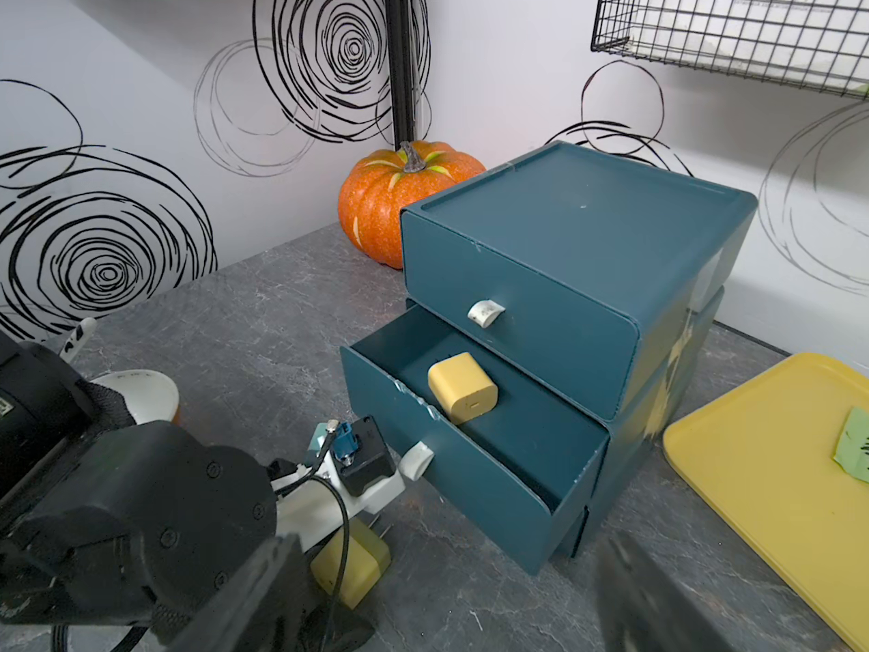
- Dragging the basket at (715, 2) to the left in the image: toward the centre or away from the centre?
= toward the centre
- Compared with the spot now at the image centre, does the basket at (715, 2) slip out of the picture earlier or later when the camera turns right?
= later
